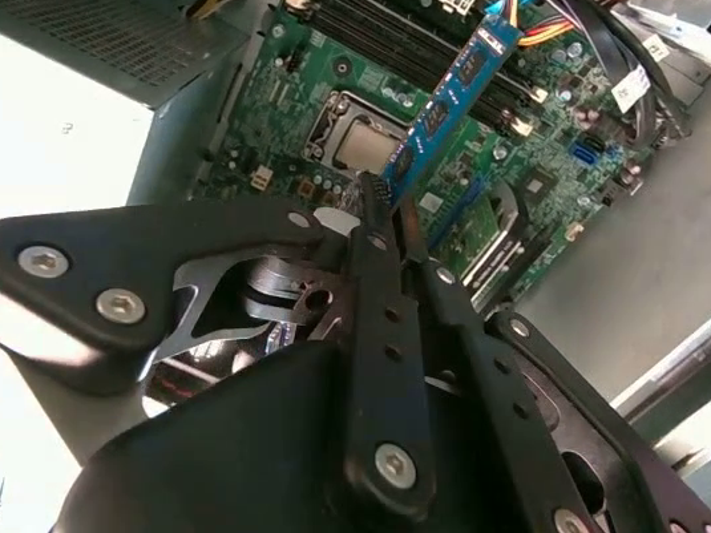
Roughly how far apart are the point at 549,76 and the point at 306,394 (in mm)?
291

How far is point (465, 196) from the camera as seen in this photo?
347mm

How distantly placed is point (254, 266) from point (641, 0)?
216mm

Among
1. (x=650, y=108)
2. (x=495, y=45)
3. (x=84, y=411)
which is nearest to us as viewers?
(x=84, y=411)

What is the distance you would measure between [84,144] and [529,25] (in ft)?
0.79

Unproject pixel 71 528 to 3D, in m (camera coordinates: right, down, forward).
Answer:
(-0.028, 0.026, 0.052)

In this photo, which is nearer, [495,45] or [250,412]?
[250,412]

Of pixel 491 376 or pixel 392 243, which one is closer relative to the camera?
pixel 491 376

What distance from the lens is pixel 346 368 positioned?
3.18 inches

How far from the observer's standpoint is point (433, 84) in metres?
0.31

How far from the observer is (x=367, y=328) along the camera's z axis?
90 mm

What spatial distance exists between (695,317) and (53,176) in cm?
27.8

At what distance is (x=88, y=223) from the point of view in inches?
3.30

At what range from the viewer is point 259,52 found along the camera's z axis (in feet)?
1.03

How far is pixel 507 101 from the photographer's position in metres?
0.31

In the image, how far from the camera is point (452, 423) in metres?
0.09

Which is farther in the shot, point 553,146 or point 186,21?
point 553,146

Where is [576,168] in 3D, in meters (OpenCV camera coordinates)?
(0.142, -0.063, 0.339)

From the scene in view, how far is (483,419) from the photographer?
8.5 cm

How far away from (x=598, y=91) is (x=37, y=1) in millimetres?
297

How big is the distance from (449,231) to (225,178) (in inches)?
6.24

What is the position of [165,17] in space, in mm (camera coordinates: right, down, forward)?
(-102, -133, 272)

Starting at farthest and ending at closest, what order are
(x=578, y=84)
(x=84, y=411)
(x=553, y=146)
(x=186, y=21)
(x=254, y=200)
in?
(x=553, y=146) → (x=578, y=84) → (x=186, y=21) → (x=254, y=200) → (x=84, y=411)
